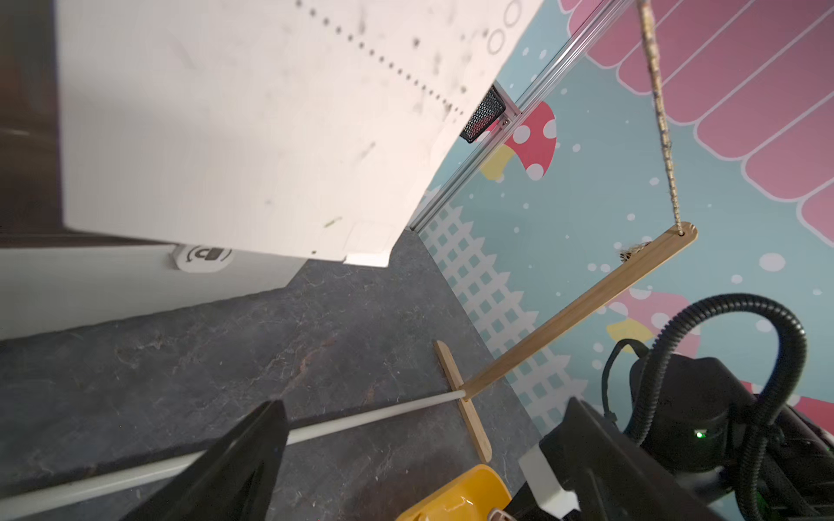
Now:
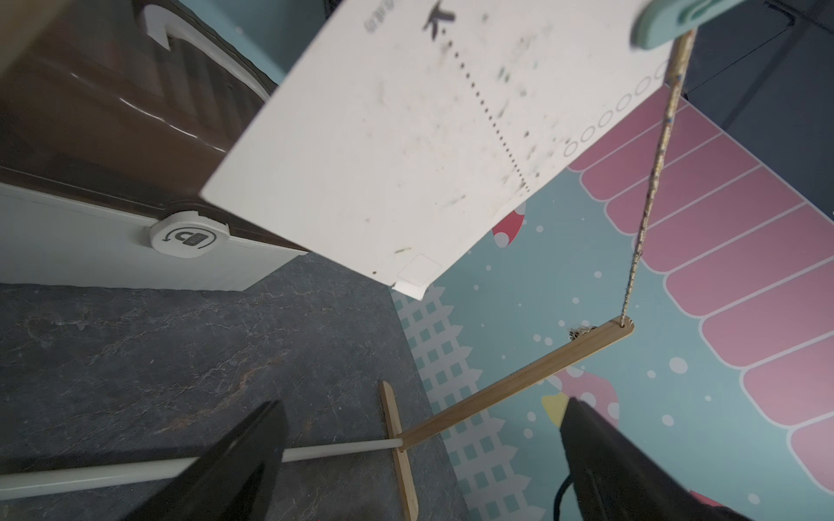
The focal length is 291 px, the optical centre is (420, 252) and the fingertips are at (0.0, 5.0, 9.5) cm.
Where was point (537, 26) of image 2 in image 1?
out of view
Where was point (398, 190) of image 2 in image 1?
[282, 164]
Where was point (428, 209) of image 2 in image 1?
[332, 173]
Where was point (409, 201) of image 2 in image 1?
[303, 171]
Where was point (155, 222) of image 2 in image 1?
[174, 247]
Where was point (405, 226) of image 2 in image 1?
[316, 199]
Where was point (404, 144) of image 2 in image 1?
[255, 107]
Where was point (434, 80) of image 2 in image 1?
[246, 18]
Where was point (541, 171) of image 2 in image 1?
[466, 84]
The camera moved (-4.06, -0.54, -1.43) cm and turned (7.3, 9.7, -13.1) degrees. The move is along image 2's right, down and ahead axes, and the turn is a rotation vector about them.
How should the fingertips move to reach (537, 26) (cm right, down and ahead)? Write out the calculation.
Match in image 1: out of view, so can't triangulate
Estimated depth ≈ 8.0 cm
Right of the camera ≈ 3.2 cm
Down from the camera ≈ -5.8 cm
From the fingertips = (right, down, depth) - fingertips = (3.2, -5.8, 8.0) - (0.0, 5.0, 9.5) = (3.2, -10.8, -1.5) cm
If I closed now, would that point be between the fingertips? no
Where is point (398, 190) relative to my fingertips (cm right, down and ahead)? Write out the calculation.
Match in image 1: (282, 164)
Lens distortion: small
Without the rotation = (282, 164) rotated by (-7.3, -9.7, 13.1) degrees = (245, 161)
Parallax in x = 245 - 398 = -153 px
Pixels from centre = 245 - 420 = -175 px
Depth = (focal length · move right - pixels from centre · move ahead) / parallax = (291 · (-4.06) - (-175) · (-1.43)) / (-153) = (-1181.46 - 250.25) / (-153) = -1431.71 / (-153) = 9.4 cm
Right of the camera = (x - centre x) · depth / focal length = (398 - 420) · 9.4 / 291 = -0.7 cm
Down from the camera = (y - centre y) · depth / focal length = (190 - 252) · 9.4 / 291 = -2.0 cm
From the fingertips = (right, down, depth) - fingertips = (-0.7, -2.0, 9.4) - (0.0, 5.0, 9.5) = (-0.7, -7.0, -0.1) cm
If I closed now, would that point be between the fingertips? no
